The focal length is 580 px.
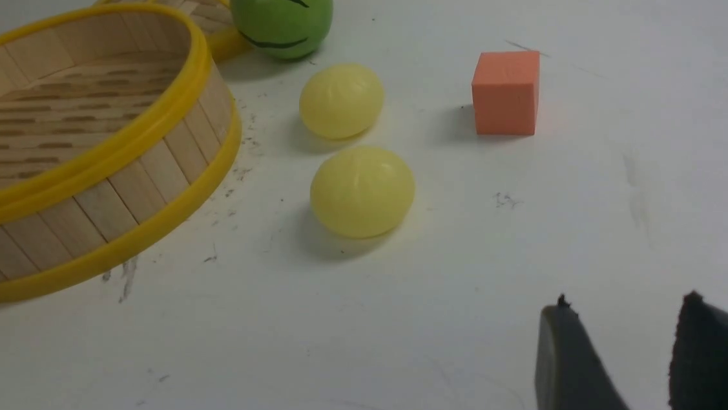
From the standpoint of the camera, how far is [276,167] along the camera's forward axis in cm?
36.6

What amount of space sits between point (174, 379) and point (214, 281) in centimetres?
5.6

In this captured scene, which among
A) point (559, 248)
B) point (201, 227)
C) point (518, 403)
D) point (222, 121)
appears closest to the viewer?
point (518, 403)

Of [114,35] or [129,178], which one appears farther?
[114,35]

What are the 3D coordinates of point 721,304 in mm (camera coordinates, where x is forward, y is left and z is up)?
(232, -145, -40)

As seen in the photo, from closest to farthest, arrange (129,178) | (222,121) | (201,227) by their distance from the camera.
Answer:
(129,178) → (201,227) → (222,121)

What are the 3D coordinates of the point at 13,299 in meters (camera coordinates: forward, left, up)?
(0.332, 0.191, -0.052)

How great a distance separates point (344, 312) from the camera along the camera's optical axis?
0.274 metres

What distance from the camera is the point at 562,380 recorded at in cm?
8.7

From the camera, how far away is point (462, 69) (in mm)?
396

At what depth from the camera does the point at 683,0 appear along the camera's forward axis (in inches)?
15.55

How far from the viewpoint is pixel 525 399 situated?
0.734 ft

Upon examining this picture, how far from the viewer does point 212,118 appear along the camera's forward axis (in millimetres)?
358

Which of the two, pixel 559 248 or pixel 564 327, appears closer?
pixel 564 327

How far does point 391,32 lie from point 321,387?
0.974ft

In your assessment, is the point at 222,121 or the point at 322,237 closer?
the point at 322,237

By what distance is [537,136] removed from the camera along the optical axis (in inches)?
12.99

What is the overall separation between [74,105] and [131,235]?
14.2cm

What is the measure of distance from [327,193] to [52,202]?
13.5 centimetres

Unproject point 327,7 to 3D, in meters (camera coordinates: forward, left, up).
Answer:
(0.428, 0.026, 0.143)

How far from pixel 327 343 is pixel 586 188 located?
0.150m

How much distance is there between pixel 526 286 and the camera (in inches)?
10.24

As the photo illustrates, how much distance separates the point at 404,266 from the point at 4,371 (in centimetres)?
20.3
